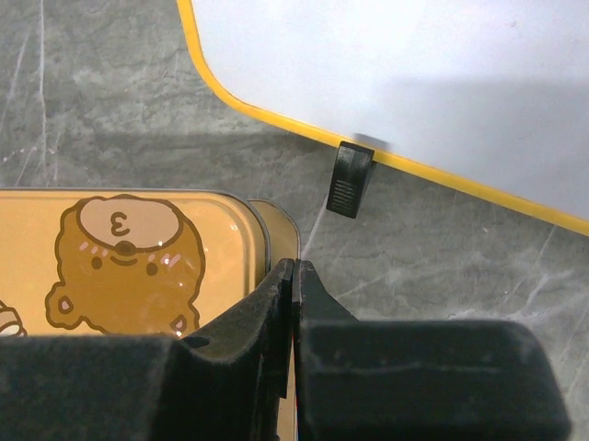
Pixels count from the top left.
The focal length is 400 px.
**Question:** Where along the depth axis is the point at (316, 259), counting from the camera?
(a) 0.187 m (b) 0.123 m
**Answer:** (a)

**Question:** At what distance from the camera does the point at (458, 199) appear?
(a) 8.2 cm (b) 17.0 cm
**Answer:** (b)

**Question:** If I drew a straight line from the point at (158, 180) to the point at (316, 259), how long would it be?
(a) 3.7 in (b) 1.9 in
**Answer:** (a)

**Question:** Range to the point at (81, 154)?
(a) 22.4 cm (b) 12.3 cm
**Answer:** (a)

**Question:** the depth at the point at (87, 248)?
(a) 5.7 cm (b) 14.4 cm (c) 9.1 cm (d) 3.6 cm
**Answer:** (b)

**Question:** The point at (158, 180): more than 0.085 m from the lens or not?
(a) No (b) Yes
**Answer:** (b)

